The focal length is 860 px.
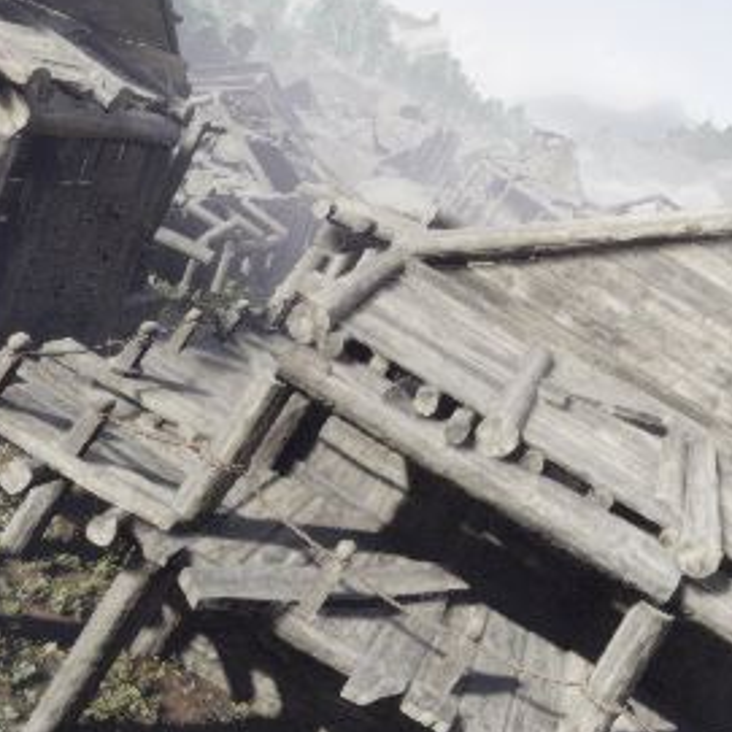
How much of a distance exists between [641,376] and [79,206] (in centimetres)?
1269

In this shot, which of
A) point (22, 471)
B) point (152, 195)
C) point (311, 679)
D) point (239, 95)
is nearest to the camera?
point (22, 471)

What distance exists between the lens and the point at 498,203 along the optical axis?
178 ft

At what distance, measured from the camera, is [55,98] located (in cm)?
1227

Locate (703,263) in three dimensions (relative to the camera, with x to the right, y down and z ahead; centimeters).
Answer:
(418, -127, 1002)

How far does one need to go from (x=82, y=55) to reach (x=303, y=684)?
9.49 metres

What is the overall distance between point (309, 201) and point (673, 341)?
37469 mm

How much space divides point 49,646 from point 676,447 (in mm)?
7772

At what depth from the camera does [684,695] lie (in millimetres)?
10590

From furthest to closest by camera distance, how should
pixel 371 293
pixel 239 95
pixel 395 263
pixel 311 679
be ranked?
pixel 239 95 → pixel 311 679 → pixel 395 263 → pixel 371 293

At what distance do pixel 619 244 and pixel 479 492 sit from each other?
3.76 m

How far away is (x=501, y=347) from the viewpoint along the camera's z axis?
401 inches

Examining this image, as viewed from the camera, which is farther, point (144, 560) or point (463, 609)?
point (463, 609)

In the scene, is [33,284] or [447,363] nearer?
[447,363]

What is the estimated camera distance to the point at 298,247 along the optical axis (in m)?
47.8

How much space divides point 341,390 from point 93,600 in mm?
5599

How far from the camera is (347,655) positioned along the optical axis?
895 cm

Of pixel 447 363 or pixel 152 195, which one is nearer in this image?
pixel 447 363

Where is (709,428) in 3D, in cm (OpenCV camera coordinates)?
(434, 79, 1033)

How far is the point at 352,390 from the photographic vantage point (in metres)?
8.88

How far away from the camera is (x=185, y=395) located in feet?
40.2

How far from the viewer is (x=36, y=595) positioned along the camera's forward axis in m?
12.1

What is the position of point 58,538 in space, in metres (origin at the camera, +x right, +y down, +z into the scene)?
(-4.05, 2.32, 13.12)
